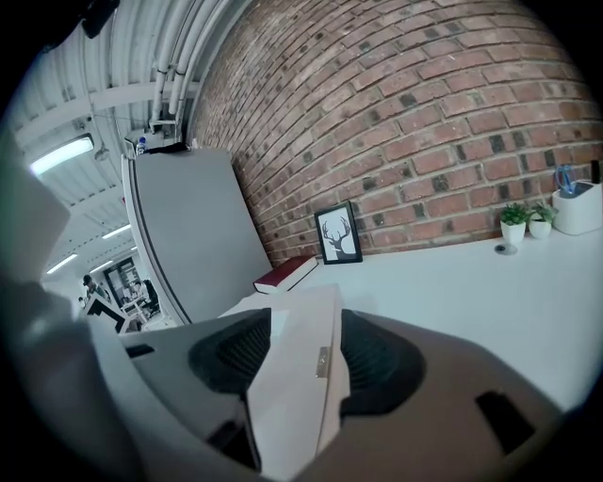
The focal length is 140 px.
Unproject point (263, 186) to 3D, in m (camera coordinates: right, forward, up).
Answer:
(-0.210, 0.704, 0.286)

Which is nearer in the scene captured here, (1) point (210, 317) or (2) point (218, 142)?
(1) point (210, 317)

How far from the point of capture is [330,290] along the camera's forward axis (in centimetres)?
21.1

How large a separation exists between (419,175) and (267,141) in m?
0.62

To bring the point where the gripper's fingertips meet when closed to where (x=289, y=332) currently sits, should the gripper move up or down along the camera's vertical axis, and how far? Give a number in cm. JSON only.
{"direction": "down", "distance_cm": 7.7}

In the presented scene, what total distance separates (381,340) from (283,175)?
64.8cm

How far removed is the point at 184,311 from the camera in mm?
454

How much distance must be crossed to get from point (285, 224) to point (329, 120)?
0.48 meters

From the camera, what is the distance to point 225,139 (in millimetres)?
787

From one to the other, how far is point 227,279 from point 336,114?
79.1 centimetres

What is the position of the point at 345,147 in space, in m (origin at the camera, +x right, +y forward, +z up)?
(0.131, 0.388, 0.295)

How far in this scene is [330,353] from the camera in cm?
13.7

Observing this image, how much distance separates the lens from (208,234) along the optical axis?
58.6cm

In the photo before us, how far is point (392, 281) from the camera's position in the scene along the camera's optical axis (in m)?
0.29

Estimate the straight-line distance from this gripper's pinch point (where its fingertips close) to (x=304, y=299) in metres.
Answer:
0.11

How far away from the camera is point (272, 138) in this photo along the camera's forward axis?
54.8 cm

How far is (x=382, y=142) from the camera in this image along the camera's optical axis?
12.49 inches

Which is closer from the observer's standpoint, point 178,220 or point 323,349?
point 323,349

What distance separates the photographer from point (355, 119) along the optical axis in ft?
1.08

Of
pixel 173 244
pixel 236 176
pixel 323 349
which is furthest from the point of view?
pixel 236 176

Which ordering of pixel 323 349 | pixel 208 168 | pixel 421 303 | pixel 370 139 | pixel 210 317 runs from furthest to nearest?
1. pixel 208 168
2. pixel 210 317
3. pixel 370 139
4. pixel 421 303
5. pixel 323 349

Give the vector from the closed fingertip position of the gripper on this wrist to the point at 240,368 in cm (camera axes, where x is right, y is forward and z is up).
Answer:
(-2.7, -4.8, -1.7)

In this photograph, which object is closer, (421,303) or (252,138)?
(421,303)

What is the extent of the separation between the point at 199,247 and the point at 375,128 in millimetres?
783

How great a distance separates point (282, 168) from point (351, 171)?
31.6cm

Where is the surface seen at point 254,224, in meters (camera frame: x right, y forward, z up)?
(-0.315, 0.894, 0.110)

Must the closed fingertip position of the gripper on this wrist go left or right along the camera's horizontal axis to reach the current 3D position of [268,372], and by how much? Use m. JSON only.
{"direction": "left", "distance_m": 0.032}
